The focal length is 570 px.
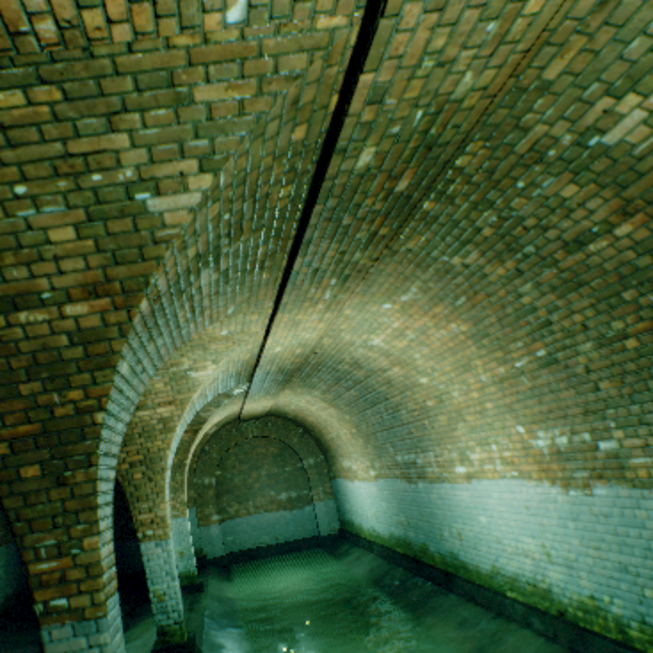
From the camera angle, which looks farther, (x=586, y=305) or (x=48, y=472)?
(x=586, y=305)

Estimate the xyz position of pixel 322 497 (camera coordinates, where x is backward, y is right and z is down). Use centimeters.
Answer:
(-1822, -13, 569)

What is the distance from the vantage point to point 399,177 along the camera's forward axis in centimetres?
396

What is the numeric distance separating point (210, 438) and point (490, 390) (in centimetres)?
1257

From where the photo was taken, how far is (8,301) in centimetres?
317

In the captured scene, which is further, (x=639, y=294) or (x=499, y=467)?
(x=499, y=467)

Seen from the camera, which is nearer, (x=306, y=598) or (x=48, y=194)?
(x=48, y=194)

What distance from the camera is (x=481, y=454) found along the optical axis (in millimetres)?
7972

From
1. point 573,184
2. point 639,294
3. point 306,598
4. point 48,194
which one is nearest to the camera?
point 48,194

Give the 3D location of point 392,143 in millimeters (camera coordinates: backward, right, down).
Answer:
(-3524, 347, -996)

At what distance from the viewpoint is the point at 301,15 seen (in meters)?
2.59

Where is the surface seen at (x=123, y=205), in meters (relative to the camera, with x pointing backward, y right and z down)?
(-3.06, -1.08, -0.62)

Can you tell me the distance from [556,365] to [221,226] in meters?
3.75

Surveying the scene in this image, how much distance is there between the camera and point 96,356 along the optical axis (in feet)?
11.3

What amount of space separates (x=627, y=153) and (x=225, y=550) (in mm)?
16895

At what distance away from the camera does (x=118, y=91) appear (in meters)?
2.63

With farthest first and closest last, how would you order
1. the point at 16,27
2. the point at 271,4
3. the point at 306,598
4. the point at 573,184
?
the point at 306,598
the point at 573,184
the point at 271,4
the point at 16,27

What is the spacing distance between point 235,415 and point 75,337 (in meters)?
13.6

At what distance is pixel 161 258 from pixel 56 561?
213 centimetres

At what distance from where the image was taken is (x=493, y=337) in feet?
21.1

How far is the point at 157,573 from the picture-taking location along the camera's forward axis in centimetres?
799

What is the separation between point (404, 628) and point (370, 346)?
4.56 metres

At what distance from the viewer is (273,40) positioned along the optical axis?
2.65m
